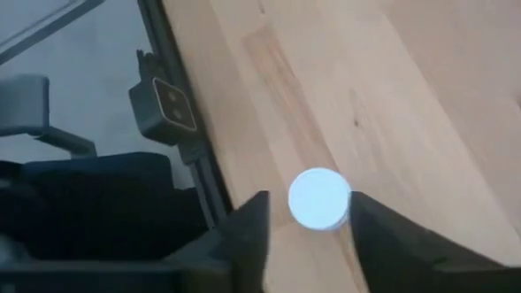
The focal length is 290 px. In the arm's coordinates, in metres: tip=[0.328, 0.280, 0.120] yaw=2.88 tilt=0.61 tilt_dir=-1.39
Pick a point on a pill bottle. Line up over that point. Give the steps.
Pill bottle: at (319, 198)
Where the gripper would land: (328, 209)
Error right in the picture ≈ -0.006 m
Error up in the picture ≈ 0.006 m
Picture right, in the arm's axes = (cos(yaw), sin(yaw)) = (cos(2.88), sin(2.88)) = (-0.966, 0.259)
Picture up, in the arm's axes = (-sin(yaw), cos(yaw)) = (-0.259, -0.966)
Move = error right * picture right + error up * picture up = -0.006 * (-0.966, 0.259) + 0.006 * (-0.259, -0.966) = (0.004, -0.007) m
Target = tip + move = (0.328, 0.280) + (0.004, -0.007) = (0.332, 0.273) m
Length of the move = sqrt(0.004^2 + (-0.007)^2) = 0.008 m
Lined up before moving (within 0.02 m)? 0.008 < 0.02, so yes
